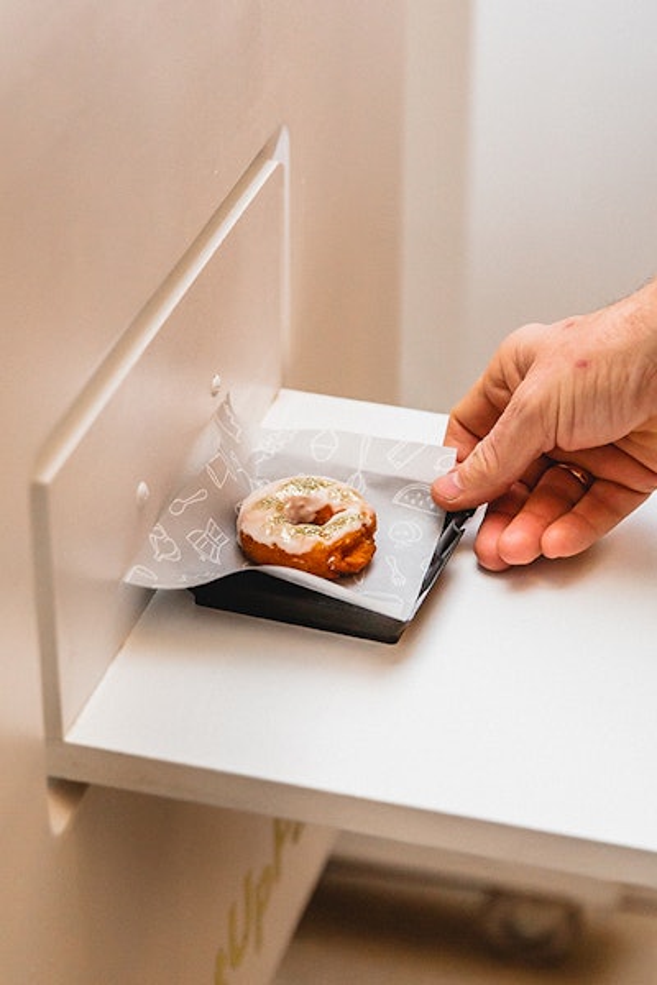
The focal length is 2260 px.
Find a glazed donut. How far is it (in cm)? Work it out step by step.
Pixel: (307, 526)
Edge pixels: (237, 517), (373, 536)
Apparent size = √((373 − 237)² + (536 − 517)²) = 137 px
Actual size ≈ 7.4 cm
Distance from the camera = focal length × actual size / apparent size = 2260 × 7.4 / 137 = 122.1 cm
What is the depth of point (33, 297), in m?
1.04
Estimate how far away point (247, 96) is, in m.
1.30
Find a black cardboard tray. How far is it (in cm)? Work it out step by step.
Pixel: (314, 603)
Edge pixels: (199, 603), (436, 580)
Apparent size = √((436 − 199)² + (603 − 580)²) = 238 px
Actual size ≈ 12.5 cm
Distance from the camera = focal length × actual size / apparent size = 2260 × 12.5 / 238 = 118.7 cm
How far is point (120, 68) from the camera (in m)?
1.10
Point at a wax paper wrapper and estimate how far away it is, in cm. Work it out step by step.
Pixel: (283, 455)
Edge pixels: (161, 514), (441, 511)
Apparent size = √((441 − 161)² + (514 − 511)²) = 280 px
Actual size ≈ 15.6 cm
Distance from the camera = focal length × actual size / apparent size = 2260 × 15.6 / 280 = 125.9 cm
